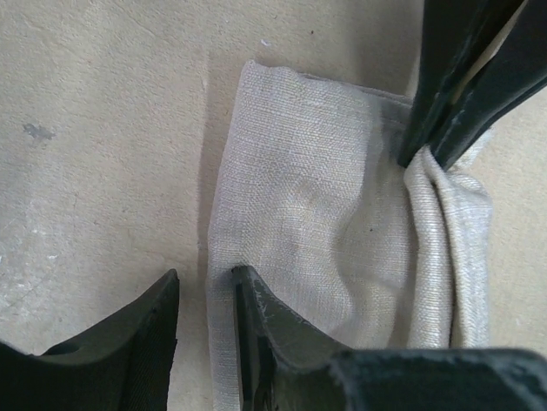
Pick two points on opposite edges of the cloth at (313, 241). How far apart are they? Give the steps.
Actual span ≈ 10.0 cm
Opposite edges: (208, 238), (486, 246)
Span in pixels = √((486 − 208)² + (246 − 238)²) = 278 px
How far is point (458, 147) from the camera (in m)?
0.114
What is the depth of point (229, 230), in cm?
14.7
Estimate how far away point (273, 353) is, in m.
0.073
